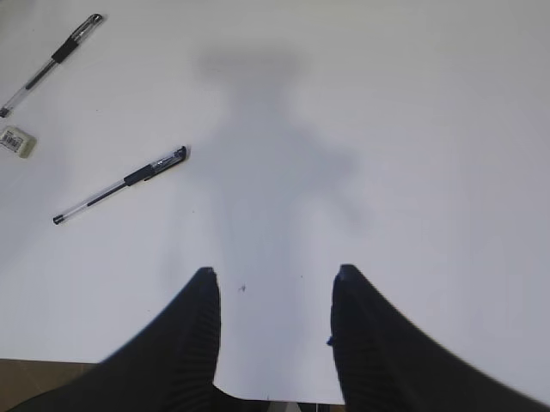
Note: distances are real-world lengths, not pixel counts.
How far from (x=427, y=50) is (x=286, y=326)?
29.2 cm

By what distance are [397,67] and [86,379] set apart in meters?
0.397

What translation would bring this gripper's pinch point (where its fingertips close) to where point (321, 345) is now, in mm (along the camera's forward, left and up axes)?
(260, -42, -115)

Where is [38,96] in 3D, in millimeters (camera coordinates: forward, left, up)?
(456, 255, 100)

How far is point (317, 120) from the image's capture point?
410 mm

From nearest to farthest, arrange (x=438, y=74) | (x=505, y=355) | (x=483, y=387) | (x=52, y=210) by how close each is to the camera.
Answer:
(x=483, y=387)
(x=505, y=355)
(x=438, y=74)
(x=52, y=210)

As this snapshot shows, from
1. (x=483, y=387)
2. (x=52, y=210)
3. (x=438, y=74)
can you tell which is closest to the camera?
(x=483, y=387)

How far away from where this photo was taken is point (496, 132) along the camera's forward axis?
0.385m

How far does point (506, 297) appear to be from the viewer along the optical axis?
365 mm

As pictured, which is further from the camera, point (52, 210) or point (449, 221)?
point (52, 210)

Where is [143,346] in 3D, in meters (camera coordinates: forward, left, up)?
(0.078, 0.025, -0.029)

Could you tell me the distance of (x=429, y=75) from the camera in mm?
401

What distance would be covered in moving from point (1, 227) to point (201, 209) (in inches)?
8.43

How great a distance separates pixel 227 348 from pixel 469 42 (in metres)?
0.365

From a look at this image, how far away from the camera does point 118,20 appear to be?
0.456m

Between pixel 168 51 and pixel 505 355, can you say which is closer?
pixel 505 355

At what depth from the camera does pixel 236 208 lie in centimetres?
40.9

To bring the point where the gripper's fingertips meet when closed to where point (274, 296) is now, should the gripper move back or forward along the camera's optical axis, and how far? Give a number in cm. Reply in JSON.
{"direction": "forward", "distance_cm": 27.2}

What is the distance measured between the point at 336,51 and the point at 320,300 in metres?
0.242

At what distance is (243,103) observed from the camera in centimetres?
42.3

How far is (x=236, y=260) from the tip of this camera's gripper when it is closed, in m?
0.287

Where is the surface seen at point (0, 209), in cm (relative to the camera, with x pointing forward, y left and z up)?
(44.4, 28.8, -2.0)

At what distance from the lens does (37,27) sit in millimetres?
469

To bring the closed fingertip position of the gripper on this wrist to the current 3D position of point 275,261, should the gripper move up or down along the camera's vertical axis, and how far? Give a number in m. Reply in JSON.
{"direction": "down", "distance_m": 0.042}

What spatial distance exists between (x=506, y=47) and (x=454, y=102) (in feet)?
0.231

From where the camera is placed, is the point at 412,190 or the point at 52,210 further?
the point at 52,210

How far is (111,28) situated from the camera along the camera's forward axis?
0.456 m
